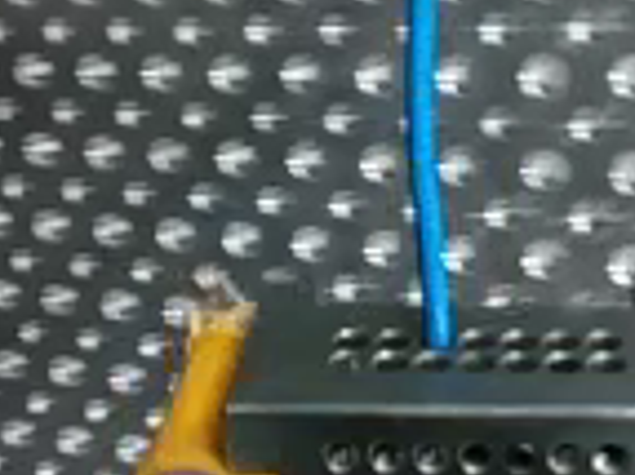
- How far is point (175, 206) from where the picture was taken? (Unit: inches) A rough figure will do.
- 13 inches
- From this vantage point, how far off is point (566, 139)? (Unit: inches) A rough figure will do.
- 11 inches
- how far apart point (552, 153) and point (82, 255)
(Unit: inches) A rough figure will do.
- 5 inches
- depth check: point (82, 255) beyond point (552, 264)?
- yes
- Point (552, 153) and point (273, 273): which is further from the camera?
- point (273, 273)
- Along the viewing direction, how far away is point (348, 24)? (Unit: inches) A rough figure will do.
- 12 inches
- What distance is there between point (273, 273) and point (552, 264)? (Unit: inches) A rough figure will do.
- 3 inches
